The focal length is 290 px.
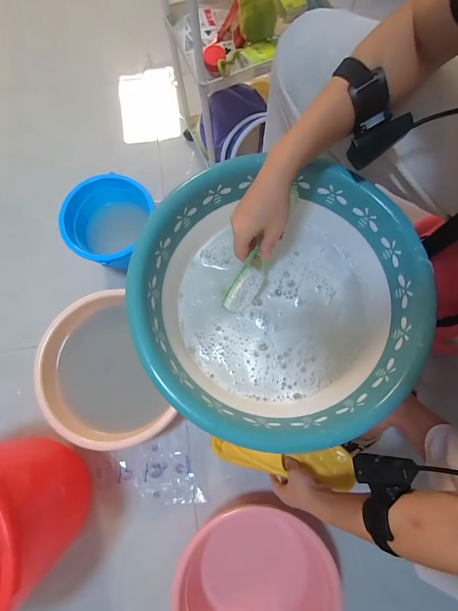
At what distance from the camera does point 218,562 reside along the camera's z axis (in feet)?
1.918

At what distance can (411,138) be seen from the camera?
386mm

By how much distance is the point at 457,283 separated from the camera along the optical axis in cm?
49.8

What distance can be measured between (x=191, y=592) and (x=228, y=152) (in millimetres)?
927

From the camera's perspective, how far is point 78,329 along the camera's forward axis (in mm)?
638

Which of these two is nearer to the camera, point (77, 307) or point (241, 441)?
point (241, 441)

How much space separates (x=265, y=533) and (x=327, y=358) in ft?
1.652

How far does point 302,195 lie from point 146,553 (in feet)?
3.403

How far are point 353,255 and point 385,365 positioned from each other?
18.0 cm

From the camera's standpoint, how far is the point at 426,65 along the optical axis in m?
0.306

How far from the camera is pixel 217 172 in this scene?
0.398 m

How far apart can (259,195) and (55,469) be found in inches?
27.96

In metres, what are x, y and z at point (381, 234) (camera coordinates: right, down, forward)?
(0.210, -0.095, 0.393)

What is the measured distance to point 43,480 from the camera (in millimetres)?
609

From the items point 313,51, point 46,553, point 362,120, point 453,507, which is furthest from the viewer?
point 46,553

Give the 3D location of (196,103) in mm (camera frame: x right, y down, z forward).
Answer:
(-82, -522, 784)

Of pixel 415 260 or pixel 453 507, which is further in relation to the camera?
pixel 415 260

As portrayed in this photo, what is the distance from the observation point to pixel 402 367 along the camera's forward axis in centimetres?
33.0

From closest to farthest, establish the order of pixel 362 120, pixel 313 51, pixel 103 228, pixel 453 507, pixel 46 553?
pixel 453 507, pixel 362 120, pixel 313 51, pixel 46 553, pixel 103 228

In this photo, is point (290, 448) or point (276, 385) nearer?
point (290, 448)

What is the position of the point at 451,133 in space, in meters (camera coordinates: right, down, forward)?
(0.289, -0.221, 0.374)

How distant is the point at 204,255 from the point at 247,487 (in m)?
0.533

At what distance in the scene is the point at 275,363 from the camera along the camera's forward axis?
418 millimetres
